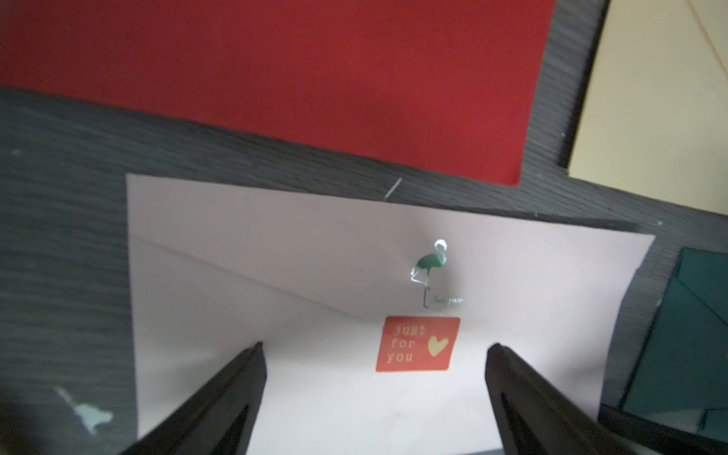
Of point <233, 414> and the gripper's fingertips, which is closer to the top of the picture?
the gripper's fingertips
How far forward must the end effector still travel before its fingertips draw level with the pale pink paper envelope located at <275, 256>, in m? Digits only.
0.009
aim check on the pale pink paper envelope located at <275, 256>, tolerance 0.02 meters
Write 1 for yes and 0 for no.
0
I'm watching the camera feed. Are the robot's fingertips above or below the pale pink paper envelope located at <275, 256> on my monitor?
below
